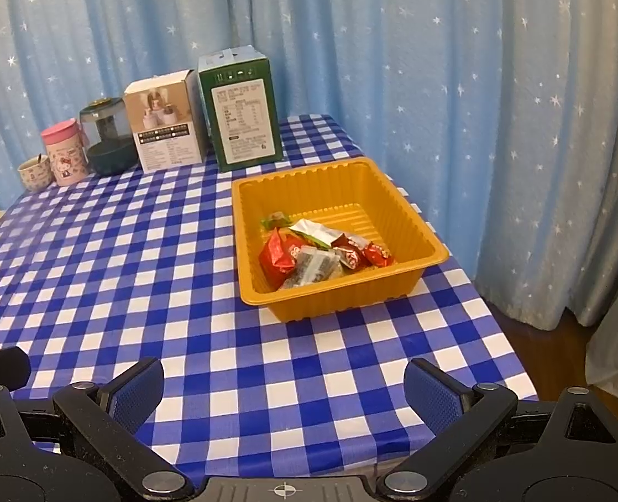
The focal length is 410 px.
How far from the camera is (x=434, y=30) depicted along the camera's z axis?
2.911 ft

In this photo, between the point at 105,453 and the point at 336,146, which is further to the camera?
the point at 336,146

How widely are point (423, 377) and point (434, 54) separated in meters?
1.012

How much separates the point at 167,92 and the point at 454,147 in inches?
30.55

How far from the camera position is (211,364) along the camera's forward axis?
41.4 centimetres

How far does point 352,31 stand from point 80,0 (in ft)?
2.454

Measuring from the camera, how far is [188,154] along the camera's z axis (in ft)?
2.719

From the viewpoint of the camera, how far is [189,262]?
22.13 inches

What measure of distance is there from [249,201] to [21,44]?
1037 mm

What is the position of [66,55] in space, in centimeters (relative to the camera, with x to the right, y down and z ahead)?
(-70.1, -58.4, 96.3)

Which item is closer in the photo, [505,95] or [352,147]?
[352,147]

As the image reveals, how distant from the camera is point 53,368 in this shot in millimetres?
414

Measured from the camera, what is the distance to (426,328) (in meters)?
0.425

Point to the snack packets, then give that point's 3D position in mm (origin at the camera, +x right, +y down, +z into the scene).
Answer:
[317,255], at (9, 6, 490)

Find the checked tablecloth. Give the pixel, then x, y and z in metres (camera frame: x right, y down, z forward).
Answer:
(130, 280), at (-0.250, 0.040, 0.542)

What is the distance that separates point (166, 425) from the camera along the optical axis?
0.354 meters

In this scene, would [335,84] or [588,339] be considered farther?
[588,339]

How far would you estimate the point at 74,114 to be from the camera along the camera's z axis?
108.5 cm

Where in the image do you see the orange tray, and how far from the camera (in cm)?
(435, 251), 42.7 cm

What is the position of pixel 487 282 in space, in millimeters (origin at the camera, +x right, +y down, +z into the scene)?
(640, 109, 1381)
